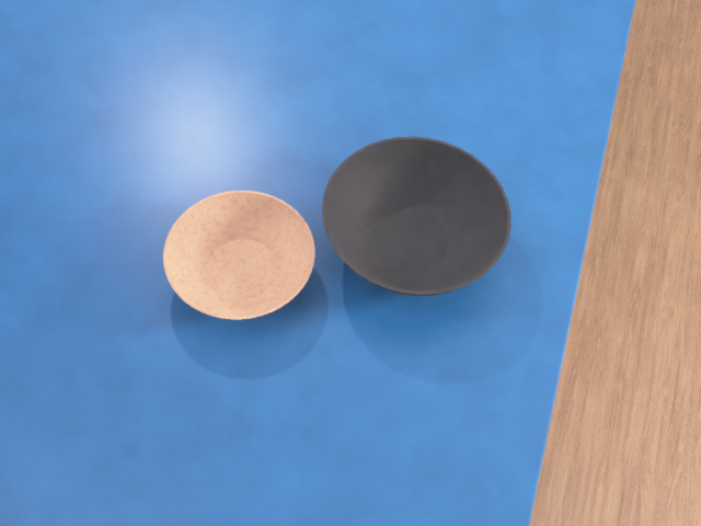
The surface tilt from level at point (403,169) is 51 degrees.
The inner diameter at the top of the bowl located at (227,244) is 131 millimetres.
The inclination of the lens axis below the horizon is 59 degrees.
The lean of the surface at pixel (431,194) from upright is 54 degrees.
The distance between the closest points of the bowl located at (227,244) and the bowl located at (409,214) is 15 millimetres.
